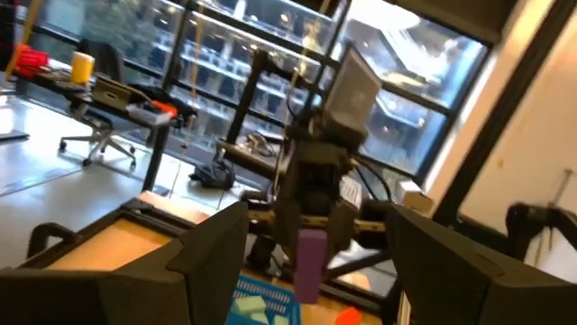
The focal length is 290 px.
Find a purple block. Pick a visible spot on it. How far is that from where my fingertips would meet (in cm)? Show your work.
Where the fingertips would meet: pixel (318, 216), depth ~ 11.0 cm
Purple block: pixel (311, 253), depth ~ 27.8 cm
Ahead = object depth - fingertip depth = 27.8 - 11.0 = 16.8 cm
Right of the fingertips ~ 0.9 cm
Down from the fingertips ~ 6.5 cm
Distance = sqrt(ahead**2 + right**2 + down**2) = sqrt(16.8**2 + 0.9**2 + 6.5**2) = 18.0 cm
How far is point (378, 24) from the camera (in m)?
3.209
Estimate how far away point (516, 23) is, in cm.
288.9
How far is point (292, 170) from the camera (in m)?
0.362
